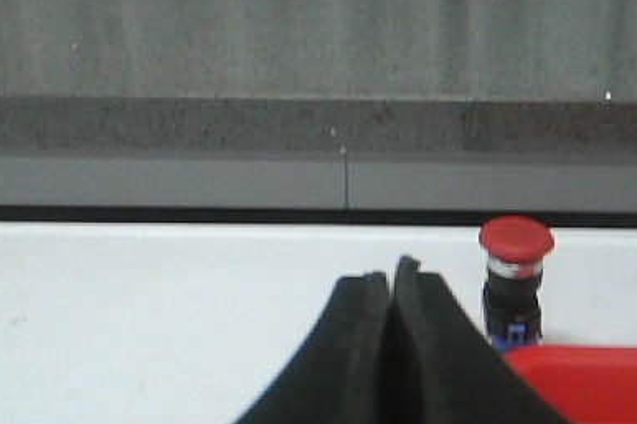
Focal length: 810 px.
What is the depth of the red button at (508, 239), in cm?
41.6
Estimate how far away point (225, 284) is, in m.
0.515
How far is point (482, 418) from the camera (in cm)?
7.8
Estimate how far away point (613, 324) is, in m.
0.475
